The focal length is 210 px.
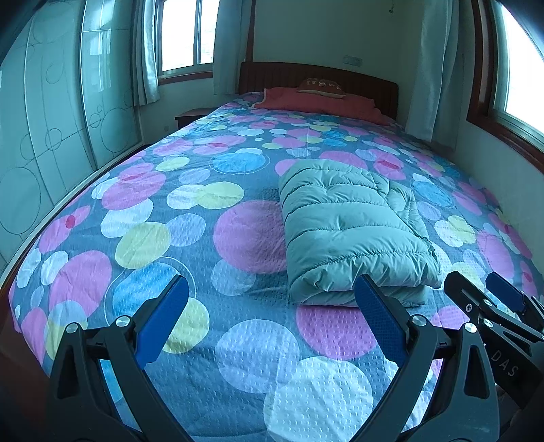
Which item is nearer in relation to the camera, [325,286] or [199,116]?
[325,286]

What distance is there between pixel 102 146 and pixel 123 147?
1.076ft

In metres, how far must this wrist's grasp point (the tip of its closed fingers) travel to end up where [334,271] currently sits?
0.098

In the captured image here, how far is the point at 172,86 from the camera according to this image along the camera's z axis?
172.6cm

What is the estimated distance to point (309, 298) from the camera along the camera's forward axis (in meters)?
0.224

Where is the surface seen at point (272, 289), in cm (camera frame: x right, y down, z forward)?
(0.1, 9.1, 26.5)

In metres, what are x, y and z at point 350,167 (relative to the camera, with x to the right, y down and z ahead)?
(0.152, -0.102, 0.382)

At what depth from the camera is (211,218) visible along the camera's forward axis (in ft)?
1.197

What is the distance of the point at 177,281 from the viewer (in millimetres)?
103

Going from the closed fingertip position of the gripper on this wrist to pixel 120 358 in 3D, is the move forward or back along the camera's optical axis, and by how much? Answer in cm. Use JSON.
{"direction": "back", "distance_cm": 8.7}

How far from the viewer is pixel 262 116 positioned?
109.9 centimetres

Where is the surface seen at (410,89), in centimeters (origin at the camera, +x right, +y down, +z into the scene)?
(118.2, -111.6, 123.6)

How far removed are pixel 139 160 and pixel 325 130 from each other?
2.584ft

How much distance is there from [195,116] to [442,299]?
1.944m

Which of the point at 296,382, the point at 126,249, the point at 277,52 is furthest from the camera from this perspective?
the point at 277,52

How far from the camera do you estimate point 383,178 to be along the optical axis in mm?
366

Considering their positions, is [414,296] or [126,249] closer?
[414,296]

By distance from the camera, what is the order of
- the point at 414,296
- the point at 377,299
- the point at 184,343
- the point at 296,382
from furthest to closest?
the point at 414,296 → the point at 184,343 → the point at 296,382 → the point at 377,299

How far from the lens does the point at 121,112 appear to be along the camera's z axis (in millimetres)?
1632

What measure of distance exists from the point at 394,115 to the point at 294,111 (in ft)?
3.399

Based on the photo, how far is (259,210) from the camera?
0.391 metres

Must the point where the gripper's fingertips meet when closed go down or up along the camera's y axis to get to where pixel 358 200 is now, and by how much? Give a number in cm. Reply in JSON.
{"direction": "up", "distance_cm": 6.4}

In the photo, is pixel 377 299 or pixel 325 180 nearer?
pixel 377 299

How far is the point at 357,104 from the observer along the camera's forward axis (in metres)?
1.309

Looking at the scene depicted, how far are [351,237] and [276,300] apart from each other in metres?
0.120

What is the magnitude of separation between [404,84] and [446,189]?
4.842 ft

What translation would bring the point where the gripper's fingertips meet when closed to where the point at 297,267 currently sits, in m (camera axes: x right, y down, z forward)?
(0.028, 0.018, 0.098)
